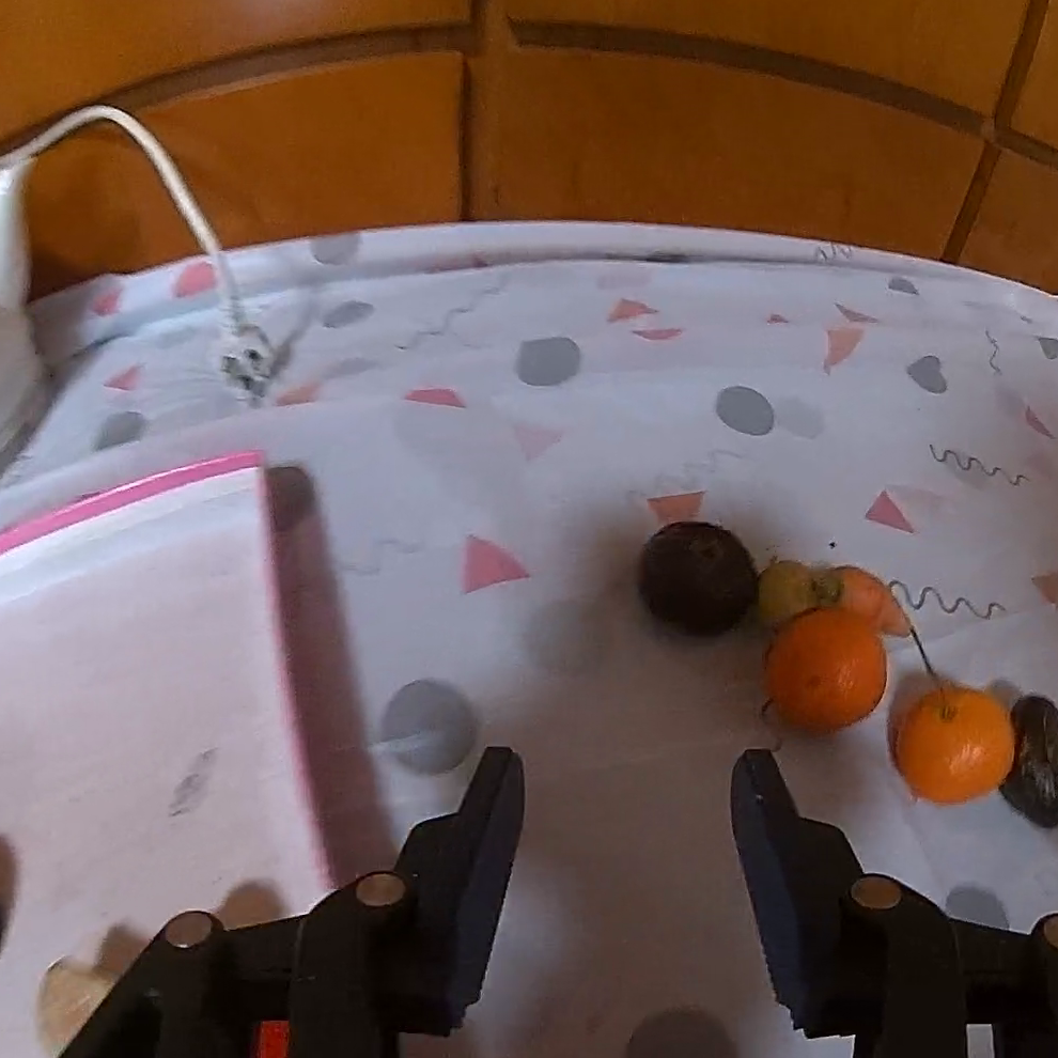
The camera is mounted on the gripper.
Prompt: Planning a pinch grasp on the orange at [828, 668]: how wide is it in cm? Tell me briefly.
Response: Roughly 4.0 cm.

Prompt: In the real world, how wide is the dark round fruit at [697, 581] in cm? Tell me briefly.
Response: Somewhere near 4.2 cm.

